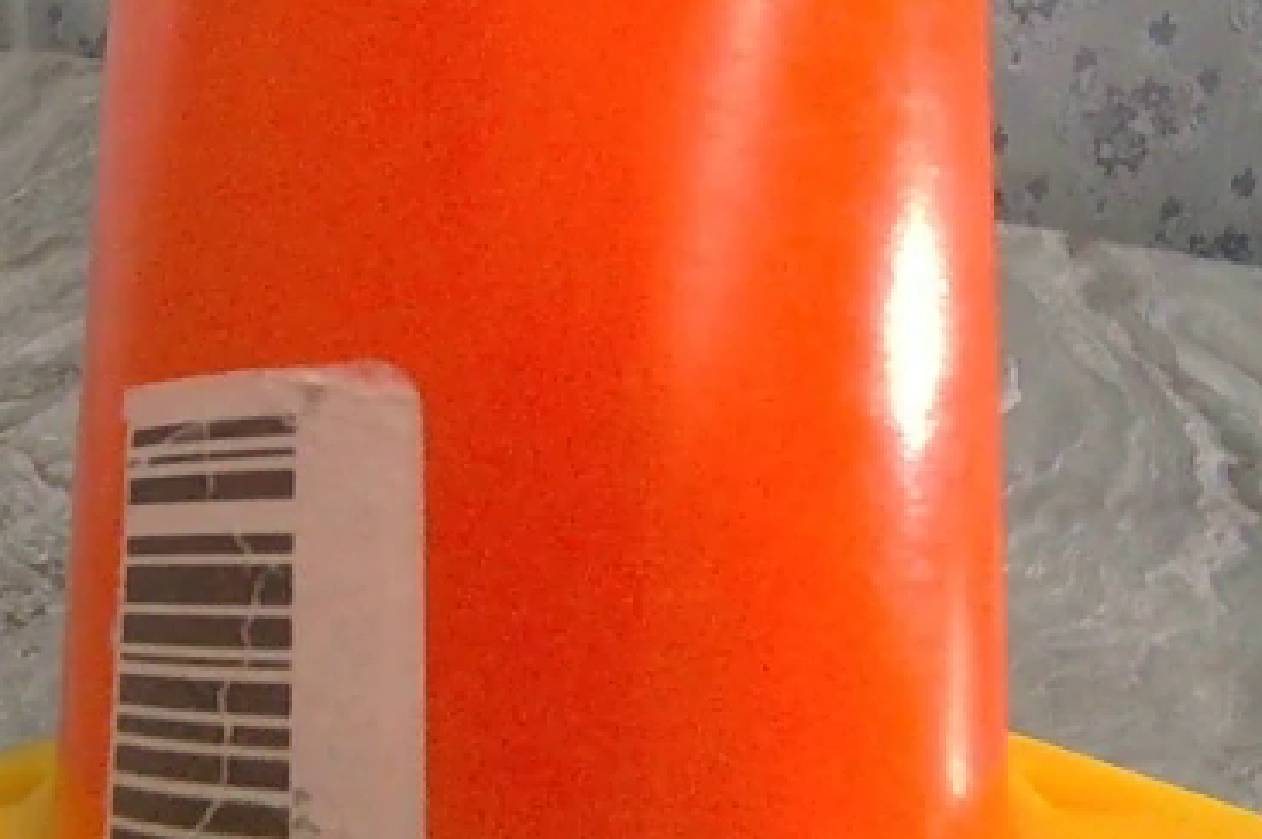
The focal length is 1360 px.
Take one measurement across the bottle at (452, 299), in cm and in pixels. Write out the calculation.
Actual size ≈ 4.6 cm
Edges: (91, 299), (992, 299)
Size in the image = 992 − 91 = 901 px
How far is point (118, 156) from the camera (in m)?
0.068
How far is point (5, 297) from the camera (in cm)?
44.7
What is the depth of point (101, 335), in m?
0.067
